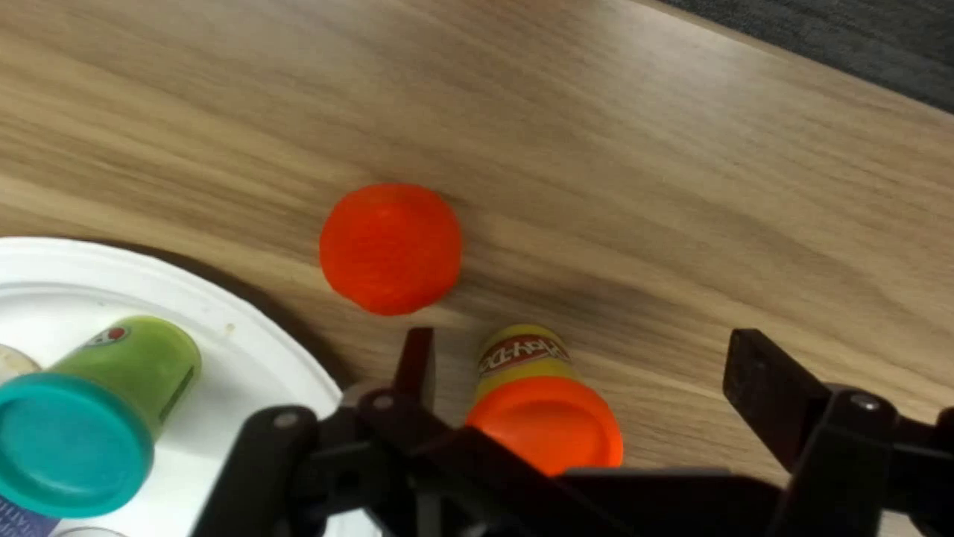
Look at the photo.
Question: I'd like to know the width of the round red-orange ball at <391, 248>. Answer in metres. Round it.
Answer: Roughly 0.04 m.

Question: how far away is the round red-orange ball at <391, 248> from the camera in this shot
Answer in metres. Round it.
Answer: I'd say 0.16 m.

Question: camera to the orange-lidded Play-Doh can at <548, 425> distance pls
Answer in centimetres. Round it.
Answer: About 17 cm from the camera.

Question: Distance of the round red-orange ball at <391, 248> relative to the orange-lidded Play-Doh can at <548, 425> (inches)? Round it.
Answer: My estimate is 3 in.

